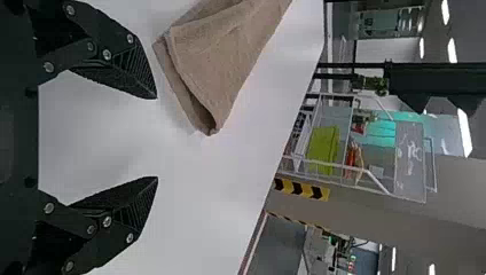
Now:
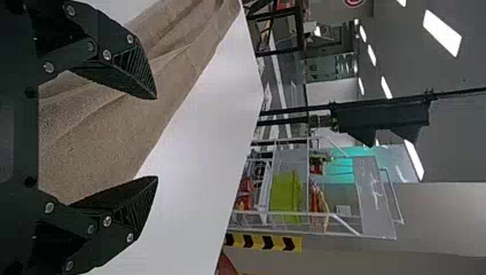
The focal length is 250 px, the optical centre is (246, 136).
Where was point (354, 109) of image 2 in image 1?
[413, 71]
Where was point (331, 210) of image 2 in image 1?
[365, 167]
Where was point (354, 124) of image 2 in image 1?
[409, 87]
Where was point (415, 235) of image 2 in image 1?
[445, 205]
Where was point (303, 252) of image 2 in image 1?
[329, 202]
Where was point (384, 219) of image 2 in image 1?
[418, 184]
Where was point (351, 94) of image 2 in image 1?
[407, 55]
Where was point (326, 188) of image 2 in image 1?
[363, 148]
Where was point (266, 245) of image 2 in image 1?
[295, 191]
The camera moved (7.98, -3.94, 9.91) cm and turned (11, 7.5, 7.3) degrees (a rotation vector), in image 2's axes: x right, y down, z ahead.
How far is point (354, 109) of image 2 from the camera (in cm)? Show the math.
Match in image 1: (413, 71)
Lens distortion: small
Without the rotation = (413, 71) rotated by (-11, -7.5, -7.3) degrees = (359, 107)
Shift in x = 359 - 354 = 5 px, too small to triangulate
Depth by eye ~ 223.1 cm
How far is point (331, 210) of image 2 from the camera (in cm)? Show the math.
Match in image 1: (365, 167)
Lens distortion: small
Without the rotation = (365, 167) rotated by (-11, -7.5, -7.3) degrees = (336, 201)
Shift in y = 201 - 210 = -9 px, too small to triangulate
Depth by eye ~ 232.7 cm
